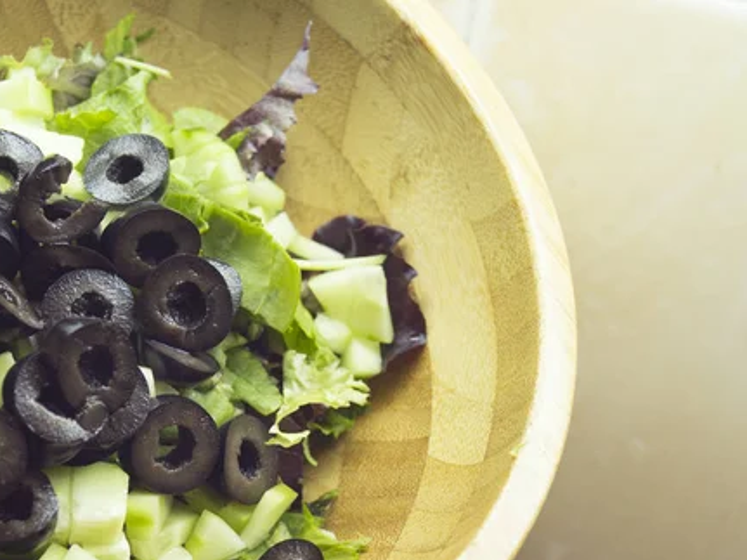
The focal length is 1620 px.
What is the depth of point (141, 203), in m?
0.29
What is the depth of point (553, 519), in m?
0.37
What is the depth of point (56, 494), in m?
0.27
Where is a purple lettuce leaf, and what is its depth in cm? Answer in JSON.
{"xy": [272, 117], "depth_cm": 32.7}
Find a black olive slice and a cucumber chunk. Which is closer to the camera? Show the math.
Black olive slice: at (51, 406), depth ≈ 26.9 cm
Cucumber chunk: at (356, 300), depth ≈ 31.5 cm
Depths: 26.9 < 31.5
Closer: black olive slice
